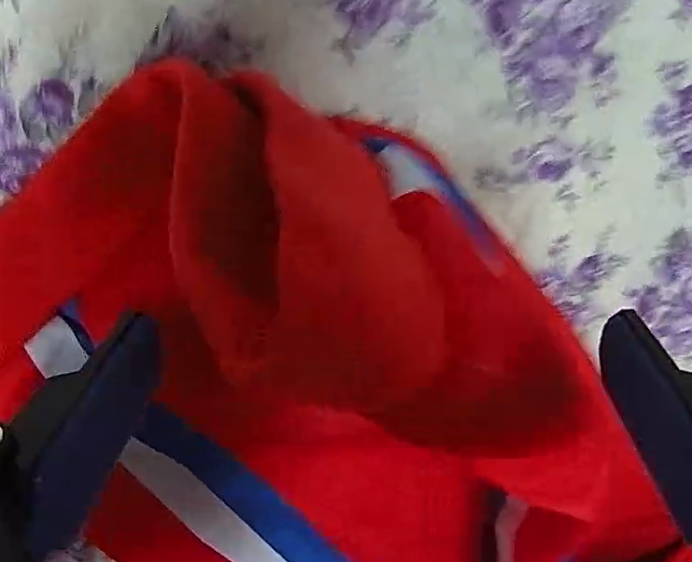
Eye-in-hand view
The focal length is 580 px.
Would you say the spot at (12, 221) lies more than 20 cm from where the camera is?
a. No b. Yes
a
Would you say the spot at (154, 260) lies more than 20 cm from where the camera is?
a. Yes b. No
b
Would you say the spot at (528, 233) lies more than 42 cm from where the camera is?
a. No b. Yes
a
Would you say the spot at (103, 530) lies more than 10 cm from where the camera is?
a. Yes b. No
a
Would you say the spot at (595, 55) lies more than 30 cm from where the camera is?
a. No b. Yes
a
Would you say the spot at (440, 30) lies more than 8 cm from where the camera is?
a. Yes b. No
a
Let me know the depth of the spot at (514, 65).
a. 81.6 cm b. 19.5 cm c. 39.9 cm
b
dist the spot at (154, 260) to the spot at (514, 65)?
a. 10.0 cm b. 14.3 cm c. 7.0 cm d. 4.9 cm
b
